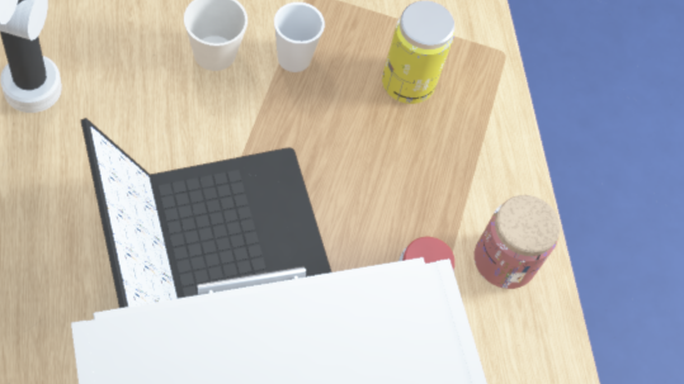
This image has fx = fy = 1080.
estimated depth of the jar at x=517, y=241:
4 feet
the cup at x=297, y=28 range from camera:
5 feet
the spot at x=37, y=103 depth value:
5 feet
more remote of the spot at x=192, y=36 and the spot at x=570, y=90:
The spot at x=570, y=90
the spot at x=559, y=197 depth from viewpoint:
8 feet
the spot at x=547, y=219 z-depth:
4 feet
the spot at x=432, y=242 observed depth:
4 feet
